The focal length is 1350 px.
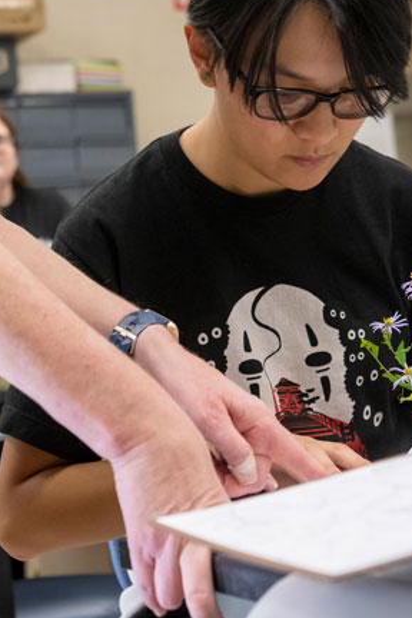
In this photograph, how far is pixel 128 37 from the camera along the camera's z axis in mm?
5654

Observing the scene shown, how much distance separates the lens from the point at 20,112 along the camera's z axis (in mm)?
5196

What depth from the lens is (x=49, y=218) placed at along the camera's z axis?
394cm

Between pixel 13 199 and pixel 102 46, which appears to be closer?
pixel 13 199

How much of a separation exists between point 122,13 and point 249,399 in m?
4.93

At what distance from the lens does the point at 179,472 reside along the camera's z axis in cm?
76

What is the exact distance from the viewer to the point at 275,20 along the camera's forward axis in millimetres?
1315

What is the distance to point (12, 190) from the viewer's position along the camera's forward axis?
3.95 meters

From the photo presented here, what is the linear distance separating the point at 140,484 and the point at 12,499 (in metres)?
0.55

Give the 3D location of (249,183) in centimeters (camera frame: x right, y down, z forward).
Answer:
(5, -14, 146)

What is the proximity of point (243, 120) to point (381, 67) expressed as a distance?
15 cm

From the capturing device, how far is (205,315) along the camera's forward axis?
1381 mm

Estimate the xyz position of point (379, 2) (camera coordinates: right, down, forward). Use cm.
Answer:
(17, -30, 131)

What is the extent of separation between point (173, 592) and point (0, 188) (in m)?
3.23

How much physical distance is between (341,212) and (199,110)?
429cm

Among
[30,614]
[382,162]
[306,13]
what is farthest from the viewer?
[30,614]

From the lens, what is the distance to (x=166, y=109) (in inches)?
223

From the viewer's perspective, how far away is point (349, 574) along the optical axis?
0.56 metres

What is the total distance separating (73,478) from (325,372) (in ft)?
0.95

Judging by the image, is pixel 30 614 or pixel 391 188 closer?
pixel 391 188

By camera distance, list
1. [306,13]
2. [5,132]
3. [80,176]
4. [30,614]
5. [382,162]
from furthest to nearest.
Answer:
[80,176] → [5,132] → [30,614] → [382,162] → [306,13]

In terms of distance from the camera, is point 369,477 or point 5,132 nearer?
point 369,477

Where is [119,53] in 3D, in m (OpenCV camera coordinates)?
(-0.37, -1.08, 5.64)
